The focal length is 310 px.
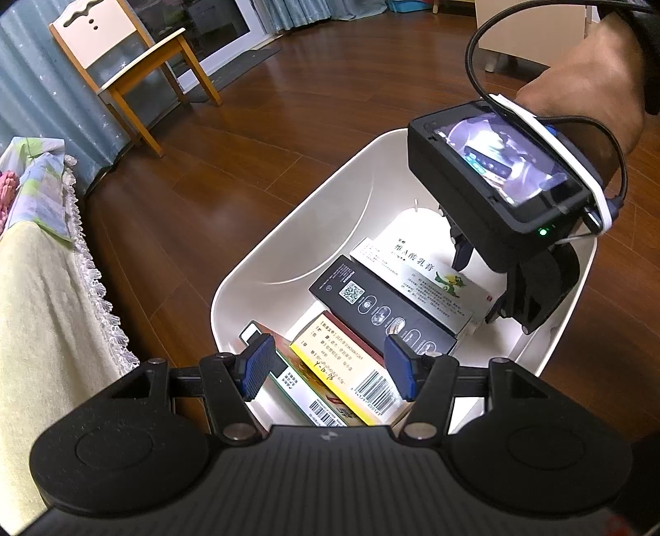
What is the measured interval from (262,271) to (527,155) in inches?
9.04

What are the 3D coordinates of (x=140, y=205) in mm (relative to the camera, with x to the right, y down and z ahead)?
(-688, -225, 944)

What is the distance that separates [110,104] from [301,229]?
4.955 ft

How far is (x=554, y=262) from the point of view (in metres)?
0.14

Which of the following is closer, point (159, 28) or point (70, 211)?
point (70, 211)

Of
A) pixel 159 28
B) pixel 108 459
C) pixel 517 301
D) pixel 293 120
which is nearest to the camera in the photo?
pixel 108 459

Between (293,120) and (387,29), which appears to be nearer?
(293,120)

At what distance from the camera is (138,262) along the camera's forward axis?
777 millimetres

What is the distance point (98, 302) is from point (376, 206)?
54.5 centimetres

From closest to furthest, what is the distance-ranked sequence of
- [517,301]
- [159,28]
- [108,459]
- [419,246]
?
[108,459], [517,301], [419,246], [159,28]

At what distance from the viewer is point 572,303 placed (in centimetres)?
16.1

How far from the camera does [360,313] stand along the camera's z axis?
238 mm

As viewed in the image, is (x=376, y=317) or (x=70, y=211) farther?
(x=70, y=211)

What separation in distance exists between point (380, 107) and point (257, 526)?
0.98 metres

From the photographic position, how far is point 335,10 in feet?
4.91

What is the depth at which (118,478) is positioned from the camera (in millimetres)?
37

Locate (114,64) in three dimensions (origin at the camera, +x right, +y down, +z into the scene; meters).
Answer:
(-1.084, -1.012, 0.988)

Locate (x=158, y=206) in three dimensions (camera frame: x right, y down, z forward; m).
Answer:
(-0.574, -0.204, 0.894)

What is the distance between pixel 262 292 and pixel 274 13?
205.7 cm

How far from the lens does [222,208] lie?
2.536 ft

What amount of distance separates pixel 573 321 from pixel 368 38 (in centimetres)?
151.6

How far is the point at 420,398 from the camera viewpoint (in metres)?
0.07

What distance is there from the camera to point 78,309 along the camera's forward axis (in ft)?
1.30
